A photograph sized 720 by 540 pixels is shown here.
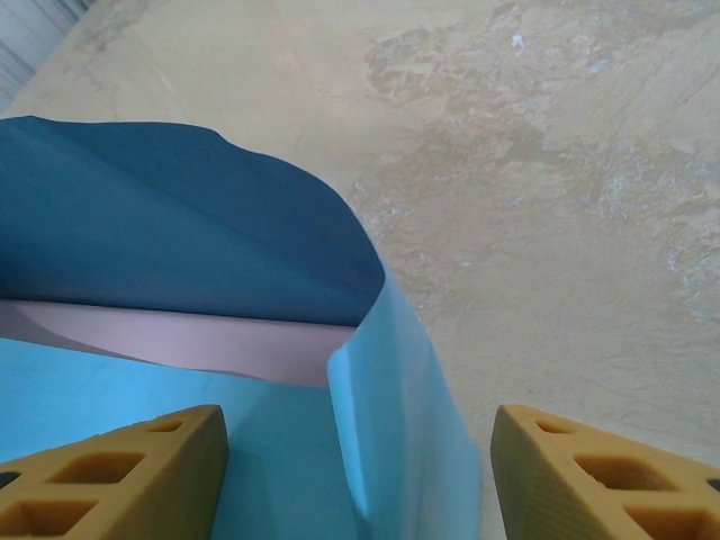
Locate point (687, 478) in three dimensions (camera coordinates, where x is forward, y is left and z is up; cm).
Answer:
(6.3, -4.8, -3.0)

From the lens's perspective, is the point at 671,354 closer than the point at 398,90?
Yes

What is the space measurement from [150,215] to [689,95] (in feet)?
1.038

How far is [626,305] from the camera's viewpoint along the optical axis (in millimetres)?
225

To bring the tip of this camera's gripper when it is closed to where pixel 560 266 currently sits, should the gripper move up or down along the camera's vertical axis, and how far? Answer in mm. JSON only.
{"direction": "up", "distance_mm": 35}

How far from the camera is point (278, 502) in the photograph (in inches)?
3.36

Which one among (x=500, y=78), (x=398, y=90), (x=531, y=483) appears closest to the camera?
(x=531, y=483)

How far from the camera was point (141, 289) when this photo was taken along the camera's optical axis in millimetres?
120

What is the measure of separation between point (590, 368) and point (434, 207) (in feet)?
0.424

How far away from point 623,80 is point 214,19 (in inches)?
16.14

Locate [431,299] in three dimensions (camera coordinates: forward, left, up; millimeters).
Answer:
(258, -43, -19)

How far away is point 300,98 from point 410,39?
103mm

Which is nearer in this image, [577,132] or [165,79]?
[577,132]

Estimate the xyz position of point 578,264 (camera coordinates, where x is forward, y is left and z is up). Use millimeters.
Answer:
(242, -121, 1)

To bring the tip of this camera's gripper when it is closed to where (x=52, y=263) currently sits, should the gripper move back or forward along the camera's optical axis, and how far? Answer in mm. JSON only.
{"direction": "forward", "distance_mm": 26}

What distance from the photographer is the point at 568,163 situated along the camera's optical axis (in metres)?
0.271

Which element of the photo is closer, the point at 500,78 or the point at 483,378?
the point at 483,378

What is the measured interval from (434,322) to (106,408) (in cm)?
17.8

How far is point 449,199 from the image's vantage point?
11.23 inches

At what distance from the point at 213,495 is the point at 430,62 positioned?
0.343m

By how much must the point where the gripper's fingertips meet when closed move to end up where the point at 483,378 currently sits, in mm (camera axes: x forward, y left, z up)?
(136, -65, -24)

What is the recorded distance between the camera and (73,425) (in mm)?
108

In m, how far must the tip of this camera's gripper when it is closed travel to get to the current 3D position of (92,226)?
0.076

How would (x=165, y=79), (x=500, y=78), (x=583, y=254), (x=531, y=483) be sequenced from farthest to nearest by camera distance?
(x=165, y=79) → (x=500, y=78) → (x=583, y=254) → (x=531, y=483)

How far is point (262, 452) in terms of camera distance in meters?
0.092

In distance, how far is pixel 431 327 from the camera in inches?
9.86

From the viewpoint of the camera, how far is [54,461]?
6.9cm
